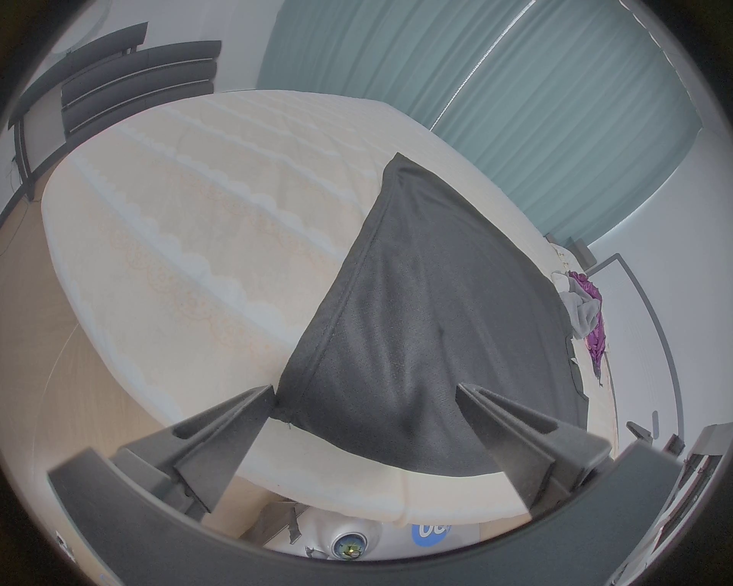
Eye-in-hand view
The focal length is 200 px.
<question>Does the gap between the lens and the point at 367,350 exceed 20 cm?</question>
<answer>No.</answer>
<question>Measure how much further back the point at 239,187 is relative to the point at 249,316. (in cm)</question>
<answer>3.7 cm.</answer>
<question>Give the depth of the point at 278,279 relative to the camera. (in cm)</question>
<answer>The depth is 12.7 cm.</answer>
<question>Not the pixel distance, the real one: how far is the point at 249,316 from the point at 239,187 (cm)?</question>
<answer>I'd say 12.2 cm.</answer>
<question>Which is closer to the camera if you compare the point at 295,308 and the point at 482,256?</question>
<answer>the point at 295,308</answer>
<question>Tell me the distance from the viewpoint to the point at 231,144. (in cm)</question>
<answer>Its depth is about 17.0 cm.</answer>
